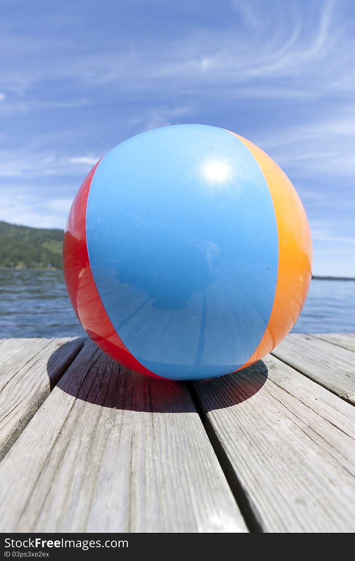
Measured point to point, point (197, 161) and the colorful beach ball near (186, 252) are 12.6 cm apart.
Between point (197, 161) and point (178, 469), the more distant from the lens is point (197, 161).
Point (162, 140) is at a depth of 60.4 cm.
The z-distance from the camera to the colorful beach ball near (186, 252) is 55.1 cm.
